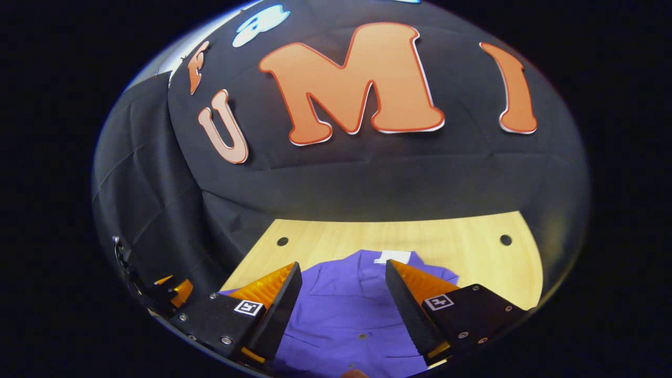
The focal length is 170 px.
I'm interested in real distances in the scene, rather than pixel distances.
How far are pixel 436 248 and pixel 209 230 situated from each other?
3.354 feet

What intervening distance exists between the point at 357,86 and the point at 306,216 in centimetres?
55.7

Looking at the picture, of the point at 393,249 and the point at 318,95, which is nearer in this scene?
the point at 318,95

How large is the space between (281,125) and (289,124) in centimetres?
2.6

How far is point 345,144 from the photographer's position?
1.236 feet

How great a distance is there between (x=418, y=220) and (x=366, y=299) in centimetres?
35.4

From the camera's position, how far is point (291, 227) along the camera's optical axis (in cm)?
70.8

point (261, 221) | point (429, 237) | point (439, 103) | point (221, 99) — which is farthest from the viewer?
point (261, 221)

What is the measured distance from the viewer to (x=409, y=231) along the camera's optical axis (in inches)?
20.64

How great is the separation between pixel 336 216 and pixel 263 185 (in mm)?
299

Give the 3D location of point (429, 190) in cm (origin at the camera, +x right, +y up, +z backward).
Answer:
(25.6, 1.0, -42.4)

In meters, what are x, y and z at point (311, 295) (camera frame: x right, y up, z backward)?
(-0.071, -0.315, -0.382)

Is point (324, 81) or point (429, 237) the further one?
point (429, 237)

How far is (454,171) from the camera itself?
35.1 cm

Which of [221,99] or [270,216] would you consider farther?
[270,216]

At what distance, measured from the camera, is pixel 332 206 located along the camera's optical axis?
1.899 feet

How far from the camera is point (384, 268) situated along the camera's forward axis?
0.419m

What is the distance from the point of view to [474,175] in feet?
1.108

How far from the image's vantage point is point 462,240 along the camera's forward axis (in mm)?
415

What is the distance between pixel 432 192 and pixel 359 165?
226mm

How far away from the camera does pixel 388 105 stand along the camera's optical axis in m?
0.275

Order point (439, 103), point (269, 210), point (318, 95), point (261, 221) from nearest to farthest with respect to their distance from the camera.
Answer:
point (439, 103) → point (318, 95) → point (269, 210) → point (261, 221)

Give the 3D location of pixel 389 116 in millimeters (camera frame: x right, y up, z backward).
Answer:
(103, 174, -294)
